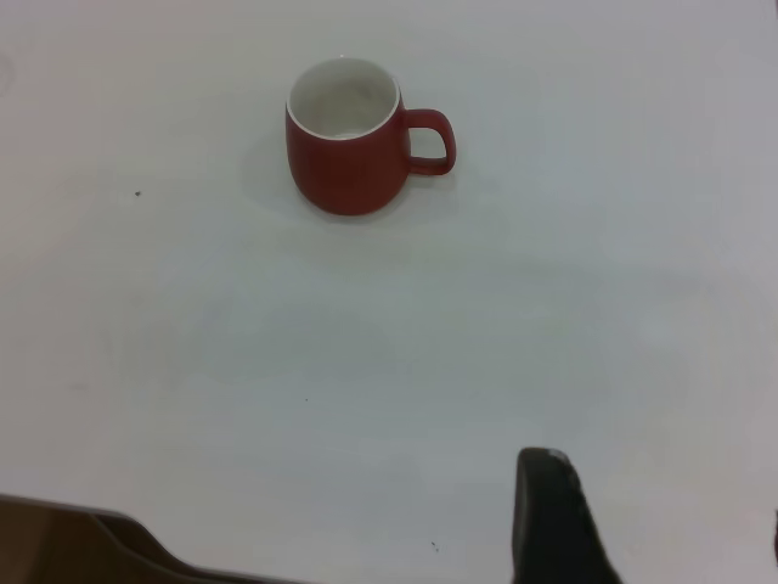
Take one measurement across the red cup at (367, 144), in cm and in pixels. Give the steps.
Real span ≈ 10.9 cm
Edges: (324, 62), (395, 195)
Apparent span = √((395 − 324)² + (195 − 62)²) = 151 px
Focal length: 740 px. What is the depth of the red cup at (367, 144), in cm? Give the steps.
Distance = focal length × real span / apparent span = 740 × 10.9 / 151 = 53.4 cm
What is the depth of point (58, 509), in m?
0.472
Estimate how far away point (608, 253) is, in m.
0.545
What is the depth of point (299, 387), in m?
0.503
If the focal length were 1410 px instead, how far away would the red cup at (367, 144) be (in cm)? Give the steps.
Distance = focal length × real span / apparent span = 1410 × 10.9 / 151 = 101.8 cm
